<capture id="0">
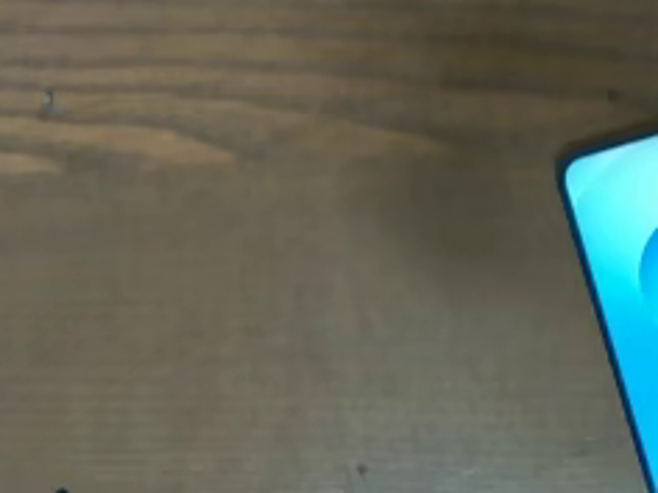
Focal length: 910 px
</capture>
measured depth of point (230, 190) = 32 centimeters.
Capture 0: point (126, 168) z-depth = 33 centimeters.
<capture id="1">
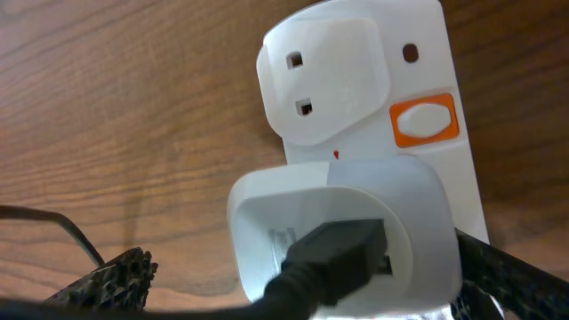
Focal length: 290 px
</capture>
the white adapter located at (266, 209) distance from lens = 9 centimeters.
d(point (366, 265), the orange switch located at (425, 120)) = 7 centimeters.
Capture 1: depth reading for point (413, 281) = 7 centimeters.
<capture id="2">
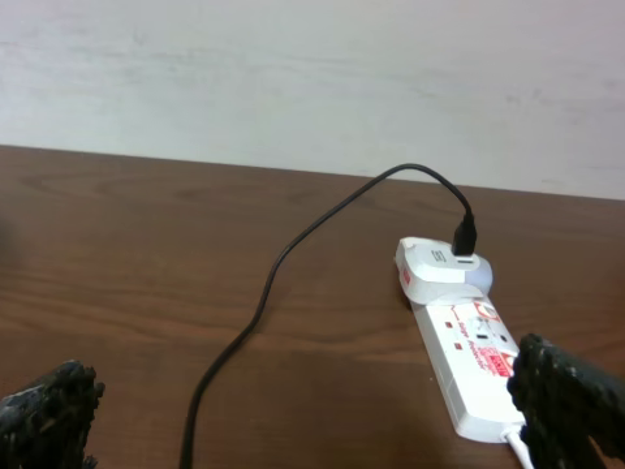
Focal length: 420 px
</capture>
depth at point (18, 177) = 51 centimeters.
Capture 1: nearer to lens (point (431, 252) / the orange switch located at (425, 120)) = Point (431, 252).
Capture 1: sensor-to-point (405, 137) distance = 10 centimeters.
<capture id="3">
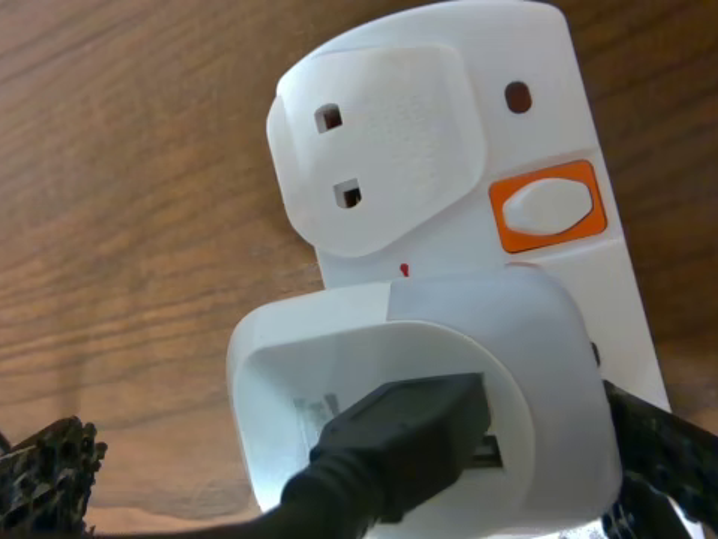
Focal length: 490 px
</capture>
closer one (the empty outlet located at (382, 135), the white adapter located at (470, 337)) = The white adapter.
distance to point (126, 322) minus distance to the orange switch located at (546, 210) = 7 centimeters.
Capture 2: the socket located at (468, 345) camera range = 31 centimeters.
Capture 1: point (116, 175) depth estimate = 20 centimeters.
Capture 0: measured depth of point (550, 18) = 30 centimeters.
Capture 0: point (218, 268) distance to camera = 32 centimeters.
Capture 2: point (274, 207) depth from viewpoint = 52 centimeters.
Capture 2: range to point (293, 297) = 38 centimeters.
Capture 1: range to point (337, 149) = 11 centimeters.
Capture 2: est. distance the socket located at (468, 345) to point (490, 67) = 40 centimeters.
